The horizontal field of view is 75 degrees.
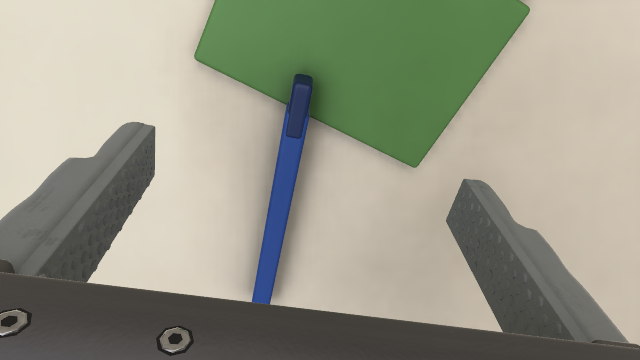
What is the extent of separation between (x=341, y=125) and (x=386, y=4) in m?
0.052

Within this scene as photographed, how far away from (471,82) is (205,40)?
0.362ft

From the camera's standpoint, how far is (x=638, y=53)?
6.90 inches

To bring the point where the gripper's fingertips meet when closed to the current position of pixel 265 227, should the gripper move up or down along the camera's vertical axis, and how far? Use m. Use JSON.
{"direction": "down", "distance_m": 0.024}

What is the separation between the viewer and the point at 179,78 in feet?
0.577

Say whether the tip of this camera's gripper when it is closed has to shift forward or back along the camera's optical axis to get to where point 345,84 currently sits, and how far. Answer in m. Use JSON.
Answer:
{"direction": "forward", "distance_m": 0.022}

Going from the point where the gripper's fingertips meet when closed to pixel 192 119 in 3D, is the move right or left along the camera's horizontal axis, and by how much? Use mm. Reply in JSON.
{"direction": "left", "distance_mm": 54}

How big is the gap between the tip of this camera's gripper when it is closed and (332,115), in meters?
0.040

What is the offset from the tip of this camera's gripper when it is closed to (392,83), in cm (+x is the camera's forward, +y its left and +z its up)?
(2.2, -3.3, 3.9)

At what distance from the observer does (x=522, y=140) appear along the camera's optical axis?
194mm

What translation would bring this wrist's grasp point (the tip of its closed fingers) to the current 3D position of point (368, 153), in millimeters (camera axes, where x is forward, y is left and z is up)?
(43, -26, 11)

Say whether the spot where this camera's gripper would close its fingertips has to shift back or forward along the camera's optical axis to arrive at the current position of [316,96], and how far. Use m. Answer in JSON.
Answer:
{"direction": "forward", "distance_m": 0.024}

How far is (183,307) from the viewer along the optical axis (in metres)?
0.061

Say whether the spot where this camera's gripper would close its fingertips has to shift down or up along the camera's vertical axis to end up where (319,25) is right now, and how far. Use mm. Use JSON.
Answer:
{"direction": "up", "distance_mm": 59}

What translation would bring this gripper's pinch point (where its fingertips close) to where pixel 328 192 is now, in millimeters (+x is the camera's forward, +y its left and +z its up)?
(53, -7, -7)

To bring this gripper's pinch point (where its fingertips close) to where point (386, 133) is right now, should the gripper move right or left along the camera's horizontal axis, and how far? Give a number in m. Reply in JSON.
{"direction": "right", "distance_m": 0.033}

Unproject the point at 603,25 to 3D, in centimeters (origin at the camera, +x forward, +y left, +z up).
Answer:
(16.9, -11.5, 6.3)

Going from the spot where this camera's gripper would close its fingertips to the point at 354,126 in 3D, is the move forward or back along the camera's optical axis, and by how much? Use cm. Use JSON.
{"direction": "forward", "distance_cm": 3.1}

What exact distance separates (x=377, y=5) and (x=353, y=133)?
0.053 meters

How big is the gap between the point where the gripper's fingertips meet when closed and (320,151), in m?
0.043
